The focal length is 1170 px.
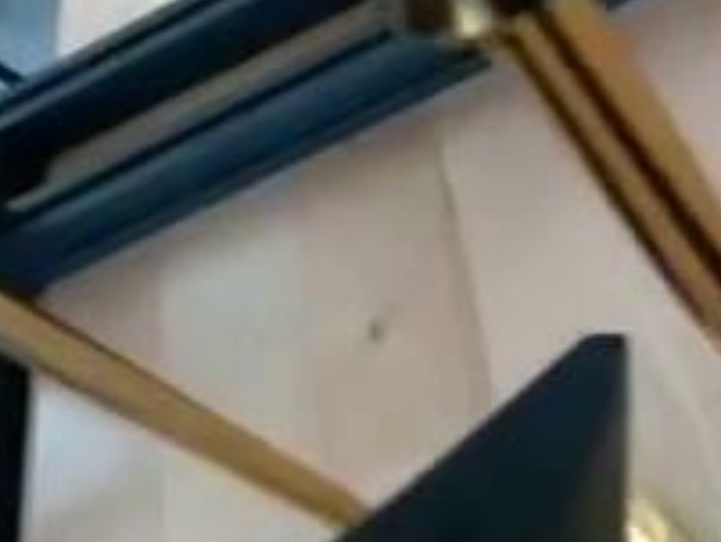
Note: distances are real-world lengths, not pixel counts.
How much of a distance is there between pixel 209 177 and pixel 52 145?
0.067m

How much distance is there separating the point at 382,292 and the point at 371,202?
0.104 ft

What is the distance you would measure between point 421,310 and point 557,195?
4.6cm

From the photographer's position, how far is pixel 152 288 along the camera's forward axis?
14.56 inches

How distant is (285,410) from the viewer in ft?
1.044

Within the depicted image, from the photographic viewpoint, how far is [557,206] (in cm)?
30.1

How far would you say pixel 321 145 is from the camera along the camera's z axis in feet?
1.173

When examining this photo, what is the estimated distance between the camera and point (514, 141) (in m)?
0.321

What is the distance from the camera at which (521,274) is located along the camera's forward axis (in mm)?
297

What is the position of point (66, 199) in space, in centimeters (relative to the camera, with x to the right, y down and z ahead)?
(-8.5, -2.3, 38.4)

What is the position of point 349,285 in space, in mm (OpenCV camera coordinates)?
(-2, 4, 327)

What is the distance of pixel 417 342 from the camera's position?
1.000ft

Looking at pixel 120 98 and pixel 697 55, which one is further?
pixel 120 98

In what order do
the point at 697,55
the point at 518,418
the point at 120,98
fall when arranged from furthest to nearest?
the point at 120,98 > the point at 697,55 > the point at 518,418

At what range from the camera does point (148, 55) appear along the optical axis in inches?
15.54

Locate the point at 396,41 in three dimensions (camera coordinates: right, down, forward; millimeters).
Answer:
(11, -67, 343)

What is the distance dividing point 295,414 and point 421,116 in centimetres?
9.3

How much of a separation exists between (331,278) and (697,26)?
12.2 centimetres

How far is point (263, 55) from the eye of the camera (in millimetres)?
383

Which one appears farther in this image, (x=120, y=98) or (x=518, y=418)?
(x=120, y=98)

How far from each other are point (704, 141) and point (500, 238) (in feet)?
0.194

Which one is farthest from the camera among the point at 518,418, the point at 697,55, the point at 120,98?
the point at 120,98

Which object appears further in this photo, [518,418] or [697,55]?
[697,55]
